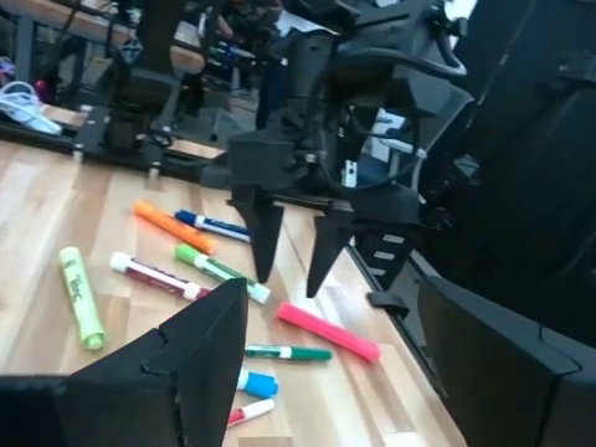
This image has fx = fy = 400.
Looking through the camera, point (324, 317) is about 47.7cm away.
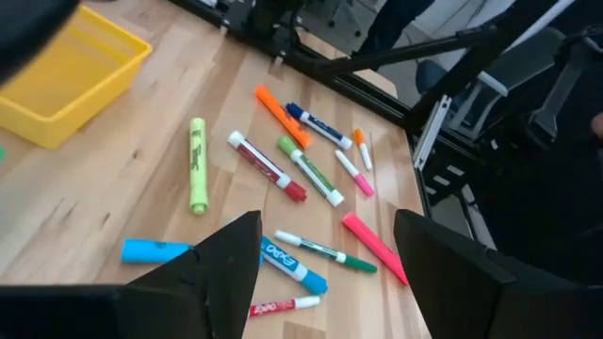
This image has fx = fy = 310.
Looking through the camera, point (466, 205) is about 244.8cm away.
